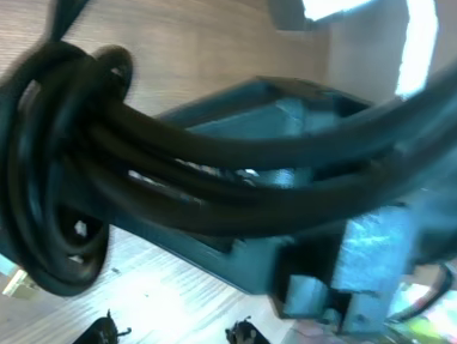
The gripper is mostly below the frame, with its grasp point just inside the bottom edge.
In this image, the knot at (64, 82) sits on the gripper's left.
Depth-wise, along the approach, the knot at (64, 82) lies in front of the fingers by 3 centimetres.
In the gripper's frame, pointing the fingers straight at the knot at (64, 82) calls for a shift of 3 centimetres left and 6 centimetres up.
